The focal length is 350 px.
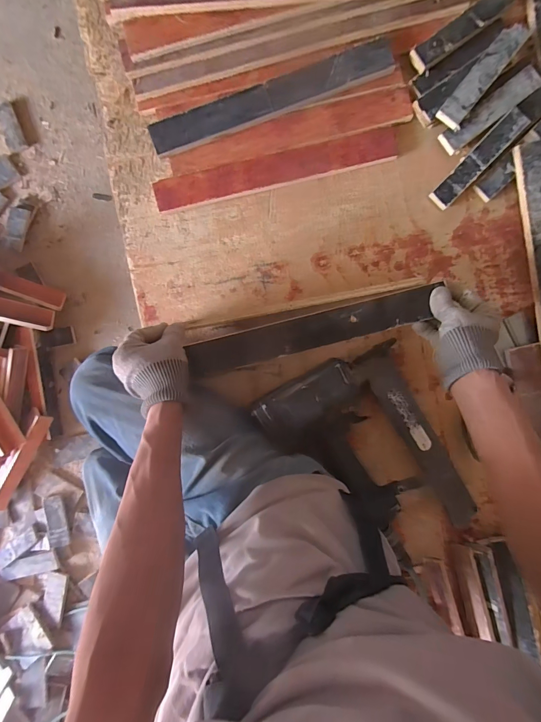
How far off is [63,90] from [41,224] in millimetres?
435

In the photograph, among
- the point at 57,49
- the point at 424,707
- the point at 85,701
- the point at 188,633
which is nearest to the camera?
the point at 424,707

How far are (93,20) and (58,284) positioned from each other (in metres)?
0.81

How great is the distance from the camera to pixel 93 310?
119.3 centimetres

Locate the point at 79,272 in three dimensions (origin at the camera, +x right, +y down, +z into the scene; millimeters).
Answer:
(-648, -299, 1176)

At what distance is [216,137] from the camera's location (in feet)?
1.70

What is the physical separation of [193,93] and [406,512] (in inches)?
29.34

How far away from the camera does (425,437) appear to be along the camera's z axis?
528 millimetres

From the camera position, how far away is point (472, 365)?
1.320ft

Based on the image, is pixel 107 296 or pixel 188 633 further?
pixel 107 296

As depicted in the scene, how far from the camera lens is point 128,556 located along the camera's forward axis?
1.041ft

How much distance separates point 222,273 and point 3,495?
1170mm

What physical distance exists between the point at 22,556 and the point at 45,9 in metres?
1.81

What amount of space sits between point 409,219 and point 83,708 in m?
0.66

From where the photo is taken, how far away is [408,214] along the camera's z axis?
54.7cm

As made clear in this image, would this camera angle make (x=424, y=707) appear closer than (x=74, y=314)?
Yes

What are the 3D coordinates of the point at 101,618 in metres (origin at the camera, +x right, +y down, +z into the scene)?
(-0.139, 0.211, 0.284)

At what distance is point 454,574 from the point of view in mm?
576

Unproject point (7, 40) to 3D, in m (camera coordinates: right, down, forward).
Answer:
(-0.856, -1.042, 1.128)

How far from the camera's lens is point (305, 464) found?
48.9 cm

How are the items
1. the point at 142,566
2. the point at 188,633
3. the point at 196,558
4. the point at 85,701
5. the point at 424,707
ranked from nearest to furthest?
the point at 424,707, the point at 85,701, the point at 142,566, the point at 188,633, the point at 196,558

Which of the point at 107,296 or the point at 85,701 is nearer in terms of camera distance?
the point at 85,701

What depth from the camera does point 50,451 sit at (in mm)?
1190
